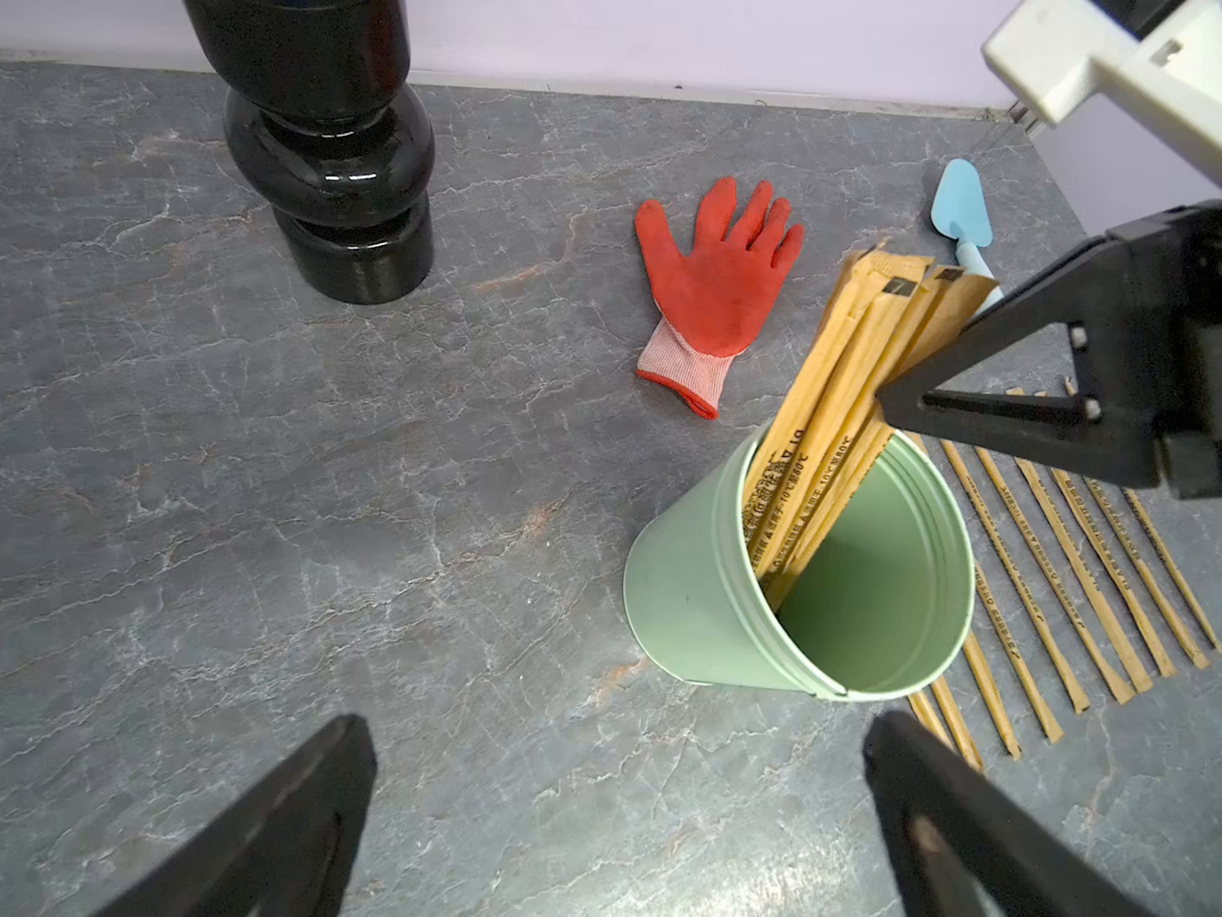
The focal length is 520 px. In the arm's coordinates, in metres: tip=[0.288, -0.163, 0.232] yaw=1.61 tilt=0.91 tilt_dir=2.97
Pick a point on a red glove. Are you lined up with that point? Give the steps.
Red glove: pixel (718, 288)
Spot straight below the gripper: (513, 713)
Offset right in the picture ≈ 0.141 m
Offset up in the picture ≈ 0.286 m
Picture right, in the arm's axes = (cos(yaw), sin(yaw)) = (cos(1.61), sin(1.61)) = (-0.039, 0.999)
Picture up, in the arm's axes = (-sin(yaw), cos(yaw)) = (-0.999, -0.039)
Move = offset right · picture right + offset up · picture up = 0.141 · (-0.039, 0.999) + 0.286 · (-0.999, -0.039) = (-0.291, 0.130) m
Goal = tip + move = (0.288, -0.163) + (-0.291, 0.130) = (-0.003, -0.033) m
Length of the move = √((-0.291)² + 0.130²) = 0.319 m
Lined up (within 0.02 m)? 0.319 ≥ 0.02, so no
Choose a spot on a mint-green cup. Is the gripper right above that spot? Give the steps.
Mint-green cup: pixel (901, 571)
Spot straight below the gripper: (513, 713)
Offset right in the picture ≈ 0.162 m
Offset up in the picture ≈ 0.055 m
Picture right, in the arm's axes = (cos(yaw), sin(yaw)) = (cos(1.61), sin(1.61)) = (-0.039, 0.999)
Picture up, in the arm's axes = (-sin(yaw), cos(yaw)) = (-0.999, -0.039)
Move = offset right · picture right + offset up · picture up = 0.162 · (-0.039, 0.999) + 0.055 · (-0.999, -0.039) = (-0.061, 0.160) m
Goal = tip + move = (0.288, -0.163) + (-0.061, 0.160) = (0.227, -0.003) m
Length of the move = √((-0.061)² + 0.160²) = 0.171 m
Lined up (within 0.02 m)? 0.171 ≥ 0.02, so no
